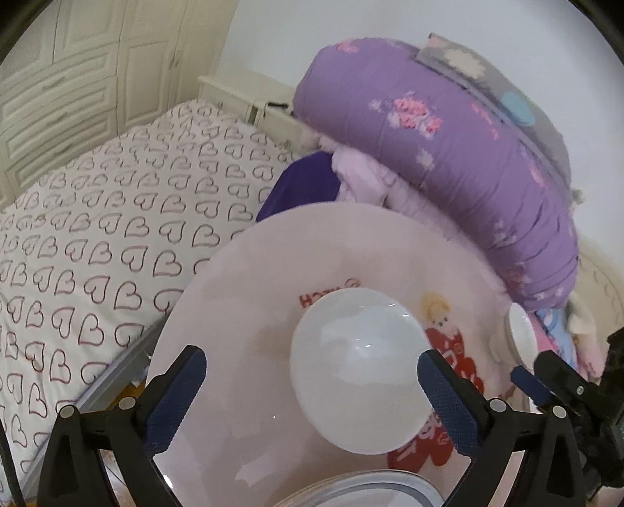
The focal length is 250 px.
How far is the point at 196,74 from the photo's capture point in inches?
53.75

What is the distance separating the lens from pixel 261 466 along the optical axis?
0.149m

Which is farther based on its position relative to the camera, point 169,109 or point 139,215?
point 169,109

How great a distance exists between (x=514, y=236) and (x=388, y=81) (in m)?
0.484

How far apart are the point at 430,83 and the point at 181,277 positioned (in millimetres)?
850

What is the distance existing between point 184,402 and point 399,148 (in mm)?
604

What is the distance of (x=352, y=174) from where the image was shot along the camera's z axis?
0.647m

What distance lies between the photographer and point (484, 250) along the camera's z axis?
59.7cm

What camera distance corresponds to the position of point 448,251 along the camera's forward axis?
1.403 feet

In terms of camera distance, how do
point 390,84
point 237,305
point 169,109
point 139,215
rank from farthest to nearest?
point 169,109 → point 139,215 → point 390,84 → point 237,305

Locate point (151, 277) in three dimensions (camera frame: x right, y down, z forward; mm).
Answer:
(-446, 57, 610)

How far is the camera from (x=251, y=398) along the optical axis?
7.24 inches

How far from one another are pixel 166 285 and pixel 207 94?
118.6cm

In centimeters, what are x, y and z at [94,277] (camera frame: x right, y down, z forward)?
(-62.2, 5.2, 53.2)

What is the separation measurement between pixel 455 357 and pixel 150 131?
1.398 m

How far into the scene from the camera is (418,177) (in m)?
0.563

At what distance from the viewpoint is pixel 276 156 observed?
1.082 m

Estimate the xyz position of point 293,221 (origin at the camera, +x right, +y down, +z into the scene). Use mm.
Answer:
(-23, -40, 319)

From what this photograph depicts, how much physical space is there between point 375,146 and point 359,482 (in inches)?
24.80

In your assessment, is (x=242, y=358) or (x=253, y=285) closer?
(x=242, y=358)

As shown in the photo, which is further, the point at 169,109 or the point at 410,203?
the point at 169,109

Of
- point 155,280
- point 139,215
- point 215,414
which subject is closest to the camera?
point 215,414

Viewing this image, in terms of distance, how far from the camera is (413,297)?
1.056ft
